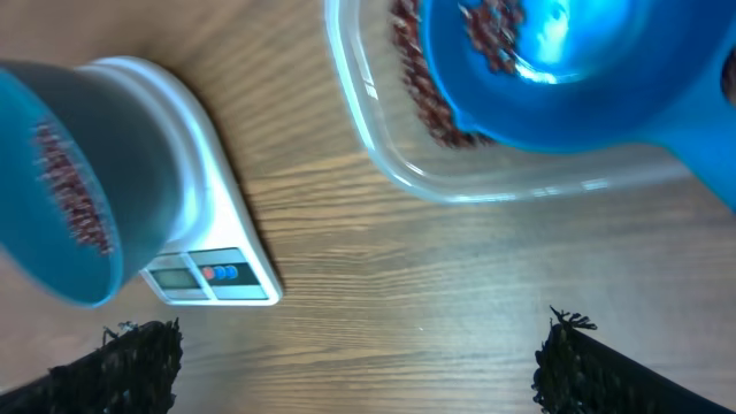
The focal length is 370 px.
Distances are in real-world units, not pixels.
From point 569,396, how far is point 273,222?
0.811ft

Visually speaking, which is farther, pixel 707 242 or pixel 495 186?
pixel 707 242

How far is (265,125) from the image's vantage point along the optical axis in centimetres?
26.5

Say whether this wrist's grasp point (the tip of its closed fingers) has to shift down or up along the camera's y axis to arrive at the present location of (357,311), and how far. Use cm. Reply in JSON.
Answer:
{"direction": "down", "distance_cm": 5.0}

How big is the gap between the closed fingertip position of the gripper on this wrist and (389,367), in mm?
240

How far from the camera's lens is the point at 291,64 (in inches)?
9.40

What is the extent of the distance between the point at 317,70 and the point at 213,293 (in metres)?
0.226

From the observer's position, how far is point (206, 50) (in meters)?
0.260

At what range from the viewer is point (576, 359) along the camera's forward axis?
0.269ft

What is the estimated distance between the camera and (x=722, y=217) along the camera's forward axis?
18.0cm

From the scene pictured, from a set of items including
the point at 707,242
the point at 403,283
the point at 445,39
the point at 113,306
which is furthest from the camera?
the point at 113,306

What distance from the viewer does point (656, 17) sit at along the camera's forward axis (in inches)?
4.98

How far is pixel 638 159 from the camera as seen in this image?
5.05 inches

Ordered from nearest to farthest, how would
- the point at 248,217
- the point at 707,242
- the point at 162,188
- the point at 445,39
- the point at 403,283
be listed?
1. the point at 445,39
2. the point at 707,242
3. the point at 162,188
4. the point at 403,283
5. the point at 248,217

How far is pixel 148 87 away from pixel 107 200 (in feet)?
0.311

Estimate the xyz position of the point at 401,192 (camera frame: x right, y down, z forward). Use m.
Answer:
(0.024, -0.008, 0.244)

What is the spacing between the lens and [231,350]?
396 mm

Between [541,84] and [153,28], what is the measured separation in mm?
267

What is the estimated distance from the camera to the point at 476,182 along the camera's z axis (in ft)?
0.503

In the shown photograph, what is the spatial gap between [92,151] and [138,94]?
0.225 feet

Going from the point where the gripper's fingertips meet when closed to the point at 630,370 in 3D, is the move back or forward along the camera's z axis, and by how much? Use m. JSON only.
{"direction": "back", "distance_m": 0.027}

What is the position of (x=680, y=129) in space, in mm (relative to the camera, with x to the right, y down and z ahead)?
(94, -23, 110)

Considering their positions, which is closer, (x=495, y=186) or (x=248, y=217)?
(x=495, y=186)

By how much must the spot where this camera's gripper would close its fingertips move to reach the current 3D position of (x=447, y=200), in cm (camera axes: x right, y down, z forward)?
(3.4, -3.7, 6.0)

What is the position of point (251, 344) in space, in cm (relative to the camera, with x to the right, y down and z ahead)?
(-11.5, 14.1, 37.7)

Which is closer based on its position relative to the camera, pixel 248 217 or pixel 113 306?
pixel 248 217

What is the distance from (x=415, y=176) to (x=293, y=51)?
0.430 feet
